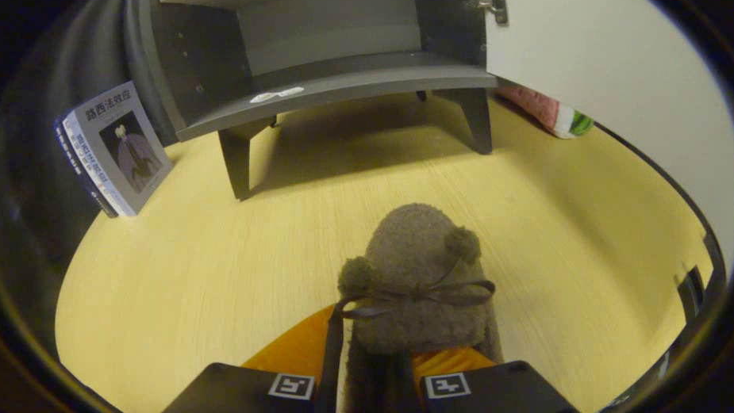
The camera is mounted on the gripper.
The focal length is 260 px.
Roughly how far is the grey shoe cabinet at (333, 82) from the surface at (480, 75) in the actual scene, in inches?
6.1

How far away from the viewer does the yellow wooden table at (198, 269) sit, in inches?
9.0

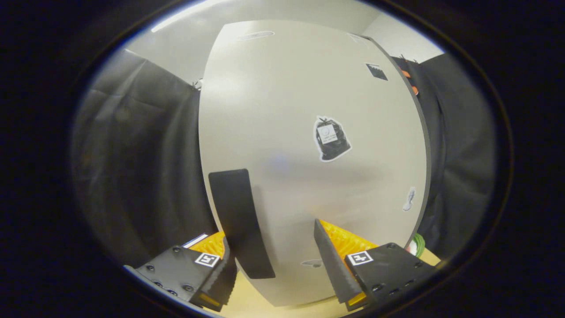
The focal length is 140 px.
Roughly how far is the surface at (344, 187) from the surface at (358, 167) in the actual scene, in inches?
1.2

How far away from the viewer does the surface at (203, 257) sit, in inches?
2.4

